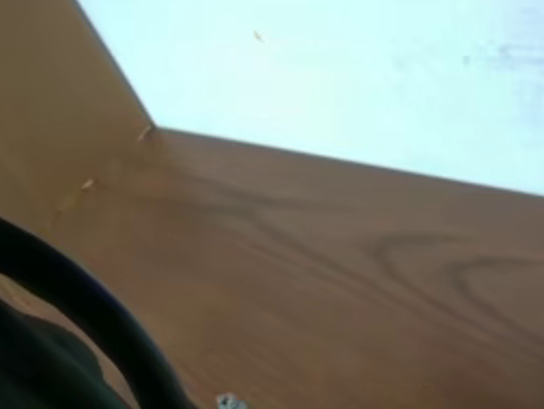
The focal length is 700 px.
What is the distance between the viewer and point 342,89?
0.74 m

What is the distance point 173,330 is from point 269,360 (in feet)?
0.43

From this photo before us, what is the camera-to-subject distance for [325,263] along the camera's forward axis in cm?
70.9

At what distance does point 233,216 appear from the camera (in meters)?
0.84

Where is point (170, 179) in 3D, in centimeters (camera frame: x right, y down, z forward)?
(-14.3, -3.5, 96.6)

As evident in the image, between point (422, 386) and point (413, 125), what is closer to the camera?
point (422, 386)

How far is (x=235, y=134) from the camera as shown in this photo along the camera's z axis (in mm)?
959

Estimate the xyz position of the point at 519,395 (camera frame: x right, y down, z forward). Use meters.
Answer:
(0.172, 0.135, 0.522)

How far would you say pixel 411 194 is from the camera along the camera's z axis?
2.409 ft

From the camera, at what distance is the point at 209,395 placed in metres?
0.63

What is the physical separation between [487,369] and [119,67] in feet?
2.34

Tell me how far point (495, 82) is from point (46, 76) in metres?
0.63

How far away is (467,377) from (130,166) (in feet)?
2.11

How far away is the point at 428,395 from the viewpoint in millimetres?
550

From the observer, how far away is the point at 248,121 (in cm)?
91.3

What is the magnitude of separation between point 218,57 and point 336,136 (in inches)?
7.01

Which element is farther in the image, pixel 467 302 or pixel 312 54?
pixel 312 54

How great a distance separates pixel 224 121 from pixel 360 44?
1.047 feet

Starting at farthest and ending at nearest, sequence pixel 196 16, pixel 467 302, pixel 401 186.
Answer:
pixel 196 16
pixel 401 186
pixel 467 302

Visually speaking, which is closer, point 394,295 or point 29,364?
point 29,364

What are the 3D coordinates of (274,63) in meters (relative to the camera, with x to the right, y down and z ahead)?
(0.000, -0.155, 0.782)

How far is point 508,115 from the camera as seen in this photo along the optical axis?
61.5 centimetres

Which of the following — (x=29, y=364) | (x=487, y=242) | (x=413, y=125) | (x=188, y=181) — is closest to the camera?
(x=29, y=364)
